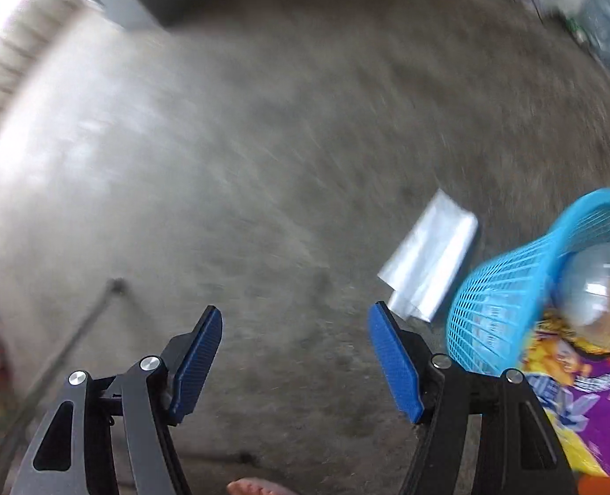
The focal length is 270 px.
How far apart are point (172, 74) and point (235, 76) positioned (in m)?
0.153

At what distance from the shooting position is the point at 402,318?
302 mm

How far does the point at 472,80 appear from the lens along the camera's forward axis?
1.019 ft

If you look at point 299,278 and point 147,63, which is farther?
point 147,63

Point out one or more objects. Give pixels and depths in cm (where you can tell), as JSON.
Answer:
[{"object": "clear plastic bottle", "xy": [601, 291]}, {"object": "metal table leg", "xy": [76, 339], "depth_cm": 37.9}, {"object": "blue mesh basket", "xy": [513, 299]}, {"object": "flat clear plastic bag", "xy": [429, 259]}]

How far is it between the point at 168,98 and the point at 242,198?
27.1 centimetres

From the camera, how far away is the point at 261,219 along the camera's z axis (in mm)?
345

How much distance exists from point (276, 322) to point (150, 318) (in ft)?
0.664

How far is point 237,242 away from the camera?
34.7cm

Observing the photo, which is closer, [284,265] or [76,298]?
[284,265]

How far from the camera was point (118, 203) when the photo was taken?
15.42 inches

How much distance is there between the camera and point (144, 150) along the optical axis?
39.3cm

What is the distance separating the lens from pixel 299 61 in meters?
0.360

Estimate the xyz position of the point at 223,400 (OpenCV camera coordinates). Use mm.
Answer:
(-114, 220, 332)

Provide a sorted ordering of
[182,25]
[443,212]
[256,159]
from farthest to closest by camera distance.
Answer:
[182,25] > [256,159] > [443,212]

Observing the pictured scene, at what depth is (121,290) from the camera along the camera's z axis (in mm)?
372

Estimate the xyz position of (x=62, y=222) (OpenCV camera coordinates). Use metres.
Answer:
(-0.539, -0.053, 0.424)

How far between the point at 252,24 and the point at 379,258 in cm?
48.6
